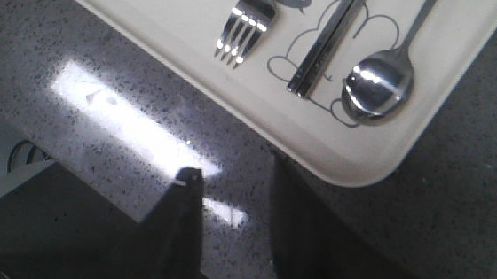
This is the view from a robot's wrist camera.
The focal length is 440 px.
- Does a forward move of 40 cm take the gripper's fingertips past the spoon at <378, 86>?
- Yes.
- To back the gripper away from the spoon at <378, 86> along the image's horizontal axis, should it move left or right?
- Left.
